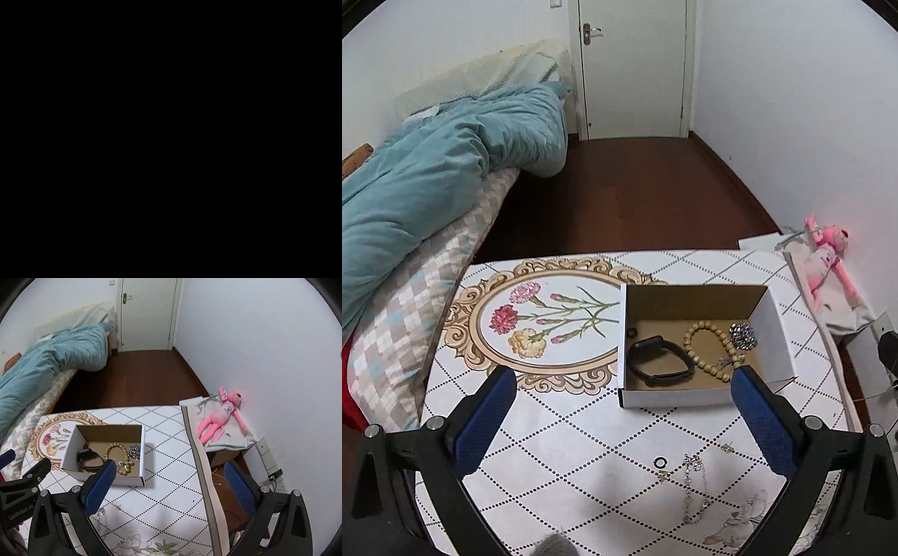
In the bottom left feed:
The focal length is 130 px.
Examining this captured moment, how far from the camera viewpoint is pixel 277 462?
1.545 ft

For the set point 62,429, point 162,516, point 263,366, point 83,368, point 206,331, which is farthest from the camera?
point 206,331

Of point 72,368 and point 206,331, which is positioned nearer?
point 72,368

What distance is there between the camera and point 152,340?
1807 millimetres

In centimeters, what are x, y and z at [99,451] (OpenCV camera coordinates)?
(-17.9, 7.3, 30.1)

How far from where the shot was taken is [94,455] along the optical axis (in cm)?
28.9

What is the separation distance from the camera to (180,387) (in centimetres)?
128.2

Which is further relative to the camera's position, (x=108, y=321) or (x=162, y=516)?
(x=108, y=321)

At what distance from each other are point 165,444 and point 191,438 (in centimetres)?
8.2

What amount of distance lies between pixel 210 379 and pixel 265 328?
669 millimetres

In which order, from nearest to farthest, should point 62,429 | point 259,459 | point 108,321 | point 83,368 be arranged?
point 62,429 < point 259,459 < point 83,368 < point 108,321

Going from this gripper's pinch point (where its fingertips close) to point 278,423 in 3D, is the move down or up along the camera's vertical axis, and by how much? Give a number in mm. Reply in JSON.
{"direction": "up", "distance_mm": 32}

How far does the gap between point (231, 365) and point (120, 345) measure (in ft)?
5.87

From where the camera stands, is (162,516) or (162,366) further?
(162,366)

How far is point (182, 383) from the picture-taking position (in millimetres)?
1337

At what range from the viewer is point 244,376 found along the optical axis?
0.65 metres

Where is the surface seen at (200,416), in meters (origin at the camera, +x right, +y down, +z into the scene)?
(0.181, -0.040, 0.776)

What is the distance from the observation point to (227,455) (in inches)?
26.37

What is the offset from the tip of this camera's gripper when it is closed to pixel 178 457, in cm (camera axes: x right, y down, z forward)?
(1.9, 4.8, 19.1)

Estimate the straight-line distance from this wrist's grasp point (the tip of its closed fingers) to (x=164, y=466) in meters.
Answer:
0.18

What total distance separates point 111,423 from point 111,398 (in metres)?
0.82

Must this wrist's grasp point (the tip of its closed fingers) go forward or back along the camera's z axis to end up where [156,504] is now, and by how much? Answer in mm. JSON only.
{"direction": "forward", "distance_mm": 111}

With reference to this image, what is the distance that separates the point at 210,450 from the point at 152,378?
1029 mm

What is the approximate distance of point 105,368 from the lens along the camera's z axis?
144.3 centimetres

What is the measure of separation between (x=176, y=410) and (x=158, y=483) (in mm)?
239

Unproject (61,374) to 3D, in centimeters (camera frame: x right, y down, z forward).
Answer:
(-64.9, -29.1, 55.1)

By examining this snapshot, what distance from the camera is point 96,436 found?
30.1 centimetres
